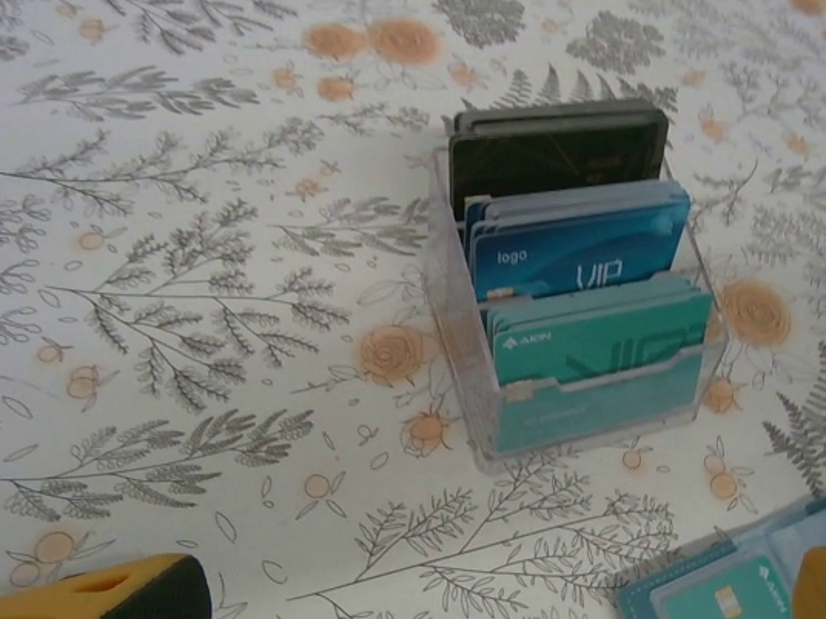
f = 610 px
(1) Does the black cards seen at (x=563, y=148) have to move left or right to be centred horizontally in the picture?
Solution: Left
(2) Can you tell me which way the gripper should slide sideways to line up with the blue cards seen at (x=586, y=248)?
Solution: Right
(3) hey, is the teal cards seen at (x=601, y=333) to the right of the gripper right now? Write 1 for yes and 0 for no.
Solution: 1
(4) If we drive the gripper forward 20 centimetres, do the fingertips go past the point where they'd be even with the blue cards seen at (x=586, y=248)? Write 1 for yes and 0 for no.
Solution: 1
(5) To get to the black cards seen at (x=563, y=148), what vertical direction in the photo does the teal cards seen at (x=601, y=333) need to move in?
Solution: Up
(6) On the screen, to get to the black cards seen at (x=563, y=148), which vertical direction does the blue cards seen at (x=586, y=248) need to take?
Solution: Up
